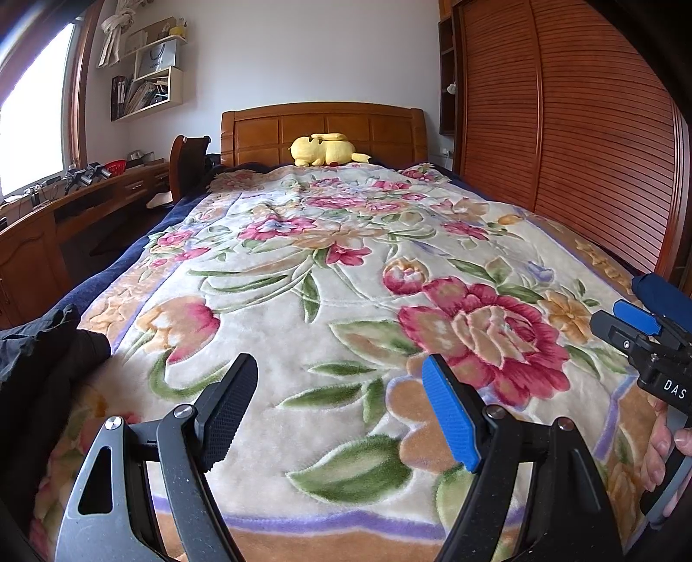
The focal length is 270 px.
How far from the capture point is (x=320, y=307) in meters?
0.376

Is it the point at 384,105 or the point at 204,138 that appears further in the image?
the point at 384,105

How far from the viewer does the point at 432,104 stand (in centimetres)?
158.8

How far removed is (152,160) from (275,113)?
1032mm

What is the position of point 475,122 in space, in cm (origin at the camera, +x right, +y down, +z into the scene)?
(79.1, -97.9, 117.3)

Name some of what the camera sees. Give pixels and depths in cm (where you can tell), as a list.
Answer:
- wooden desk (78, 203)
- black garment (39, 359)
- slatted wooden wardrobe (584, 130)
- wooden headboard (322, 128): 155.5 cm
- yellow plush toy (325, 149): 140.1 cm
- dark blue garment (662, 296)

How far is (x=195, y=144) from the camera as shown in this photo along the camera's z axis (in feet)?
3.460

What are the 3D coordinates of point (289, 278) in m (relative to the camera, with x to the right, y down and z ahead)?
(-0.085, -0.020, 0.445)

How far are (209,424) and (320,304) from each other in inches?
12.42

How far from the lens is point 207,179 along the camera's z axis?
1271 millimetres

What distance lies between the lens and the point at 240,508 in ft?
0.471

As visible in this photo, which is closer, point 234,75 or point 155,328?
point 155,328

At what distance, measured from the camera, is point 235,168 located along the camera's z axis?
1411 millimetres

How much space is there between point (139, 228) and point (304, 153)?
0.999 meters

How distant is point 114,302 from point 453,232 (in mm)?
787

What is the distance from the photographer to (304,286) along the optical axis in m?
0.424

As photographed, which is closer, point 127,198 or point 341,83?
point 127,198

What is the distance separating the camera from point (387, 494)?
0.162 meters
